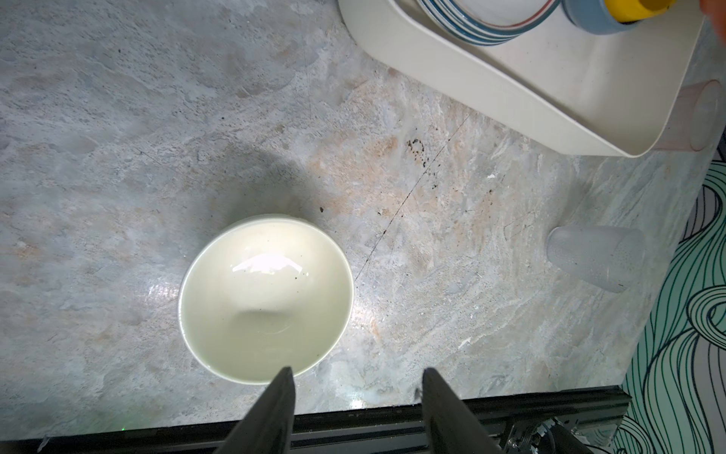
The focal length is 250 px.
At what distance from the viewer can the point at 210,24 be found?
180mm

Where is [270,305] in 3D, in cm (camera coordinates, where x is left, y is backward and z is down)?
(7.9, -23.3, 6.1)

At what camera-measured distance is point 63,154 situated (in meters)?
0.167

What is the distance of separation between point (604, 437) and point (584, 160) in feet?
1.962

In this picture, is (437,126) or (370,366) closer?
(437,126)

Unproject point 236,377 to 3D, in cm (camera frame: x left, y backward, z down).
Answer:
(8.2, -17.5, 9.2)

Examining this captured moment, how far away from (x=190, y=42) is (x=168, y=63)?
21 millimetres

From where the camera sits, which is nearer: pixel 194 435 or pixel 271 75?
pixel 271 75

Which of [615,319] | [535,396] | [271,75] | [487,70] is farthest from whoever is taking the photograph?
[615,319]

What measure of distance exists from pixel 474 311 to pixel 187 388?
0.326m

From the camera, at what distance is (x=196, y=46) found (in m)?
0.180

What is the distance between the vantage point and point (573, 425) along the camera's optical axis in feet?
1.585

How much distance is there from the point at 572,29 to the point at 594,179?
193mm

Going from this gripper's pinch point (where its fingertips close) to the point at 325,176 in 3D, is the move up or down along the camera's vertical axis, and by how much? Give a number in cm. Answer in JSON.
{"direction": "up", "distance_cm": 9.9}

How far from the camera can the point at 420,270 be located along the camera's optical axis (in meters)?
0.291

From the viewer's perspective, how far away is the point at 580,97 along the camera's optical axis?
32.0cm

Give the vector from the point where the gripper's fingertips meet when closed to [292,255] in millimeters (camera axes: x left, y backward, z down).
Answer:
(57, -136, -32)

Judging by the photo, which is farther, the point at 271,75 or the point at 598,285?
the point at 598,285

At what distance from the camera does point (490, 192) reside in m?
0.303

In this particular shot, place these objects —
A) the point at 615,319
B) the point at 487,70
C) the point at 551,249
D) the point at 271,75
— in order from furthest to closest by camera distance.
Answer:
the point at 615,319 > the point at 551,249 > the point at 271,75 > the point at 487,70

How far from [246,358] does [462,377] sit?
0.981ft

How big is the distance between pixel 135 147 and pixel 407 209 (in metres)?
0.229

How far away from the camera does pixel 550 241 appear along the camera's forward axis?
1.155 feet

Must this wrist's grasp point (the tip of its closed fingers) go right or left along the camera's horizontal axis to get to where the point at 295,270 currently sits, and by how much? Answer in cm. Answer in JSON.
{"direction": "left", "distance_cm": 5.6}

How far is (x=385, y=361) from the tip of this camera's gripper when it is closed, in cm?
22.7

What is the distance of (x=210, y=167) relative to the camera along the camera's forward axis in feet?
0.648

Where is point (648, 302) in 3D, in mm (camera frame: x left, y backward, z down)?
(-584, -509, 127)
